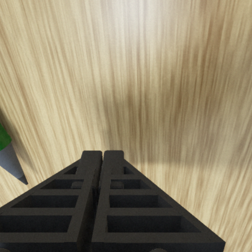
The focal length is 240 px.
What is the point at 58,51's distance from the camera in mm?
97

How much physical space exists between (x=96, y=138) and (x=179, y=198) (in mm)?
54

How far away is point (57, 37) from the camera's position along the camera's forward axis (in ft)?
0.306

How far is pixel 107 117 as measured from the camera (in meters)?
0.108

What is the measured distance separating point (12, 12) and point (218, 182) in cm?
11.3

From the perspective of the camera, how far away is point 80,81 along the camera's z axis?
102mm

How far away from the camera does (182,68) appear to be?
8.5 cm

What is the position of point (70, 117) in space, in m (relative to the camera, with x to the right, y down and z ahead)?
(-0.027, -0.004, 0.115)

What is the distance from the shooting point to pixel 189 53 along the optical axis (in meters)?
0.082

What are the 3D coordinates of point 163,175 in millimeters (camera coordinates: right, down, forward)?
(19, 25, 118)

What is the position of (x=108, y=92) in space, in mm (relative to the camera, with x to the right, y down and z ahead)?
(-7, -14, 100)

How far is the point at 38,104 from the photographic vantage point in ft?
0.383

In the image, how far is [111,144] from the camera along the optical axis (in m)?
0.117

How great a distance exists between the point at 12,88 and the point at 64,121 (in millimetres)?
30

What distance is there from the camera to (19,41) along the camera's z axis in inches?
3.92
